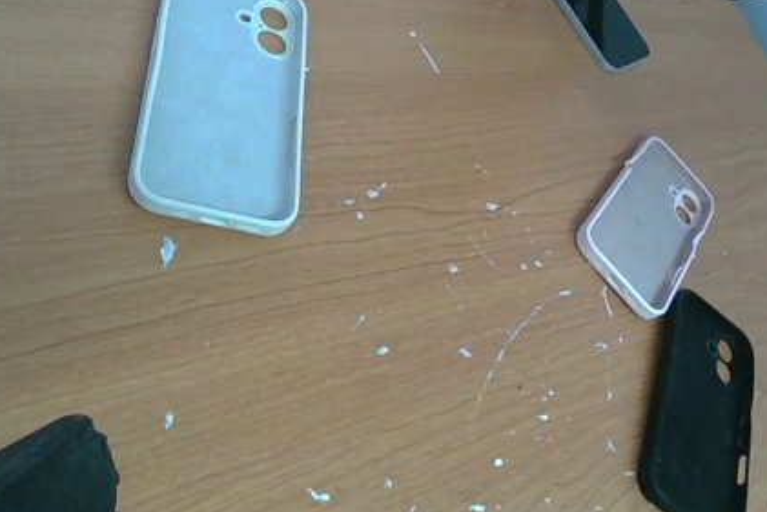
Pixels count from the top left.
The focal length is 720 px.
Operator: If something struck the black case at pixel column 695, row 447 on its left as seen in the photo, would the black case at pixel column 695, row 447 move toward the edge or the middle of the frame?
Robot: the edge
Operator: If this photo were flipped vertically, which side would the black case at pixel column 695, row 447 be on, left or right?
Robot: right
